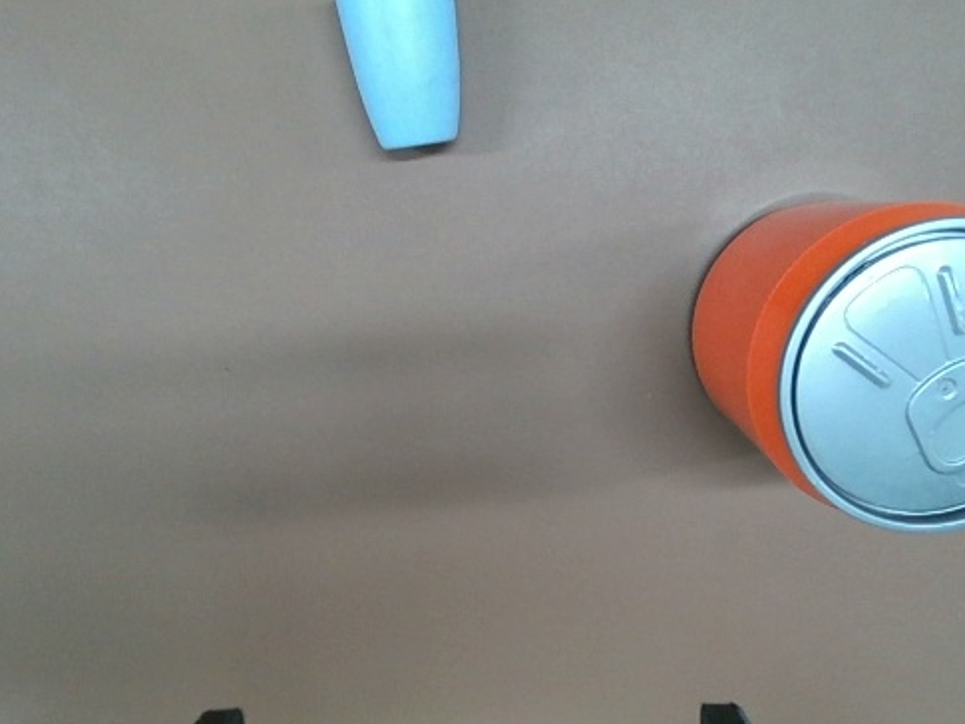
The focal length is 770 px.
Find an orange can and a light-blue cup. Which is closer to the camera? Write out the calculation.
Orange can: at (908, 353), depth ≈ 39.0 cm
Light-blue cup: at (394, 4), depth ≈ 47.4 cm
Comparison: 39.0 < 47.4
Answer: orange can
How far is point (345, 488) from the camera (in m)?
0.634
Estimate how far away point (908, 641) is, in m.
0.658
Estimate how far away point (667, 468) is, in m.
0.621
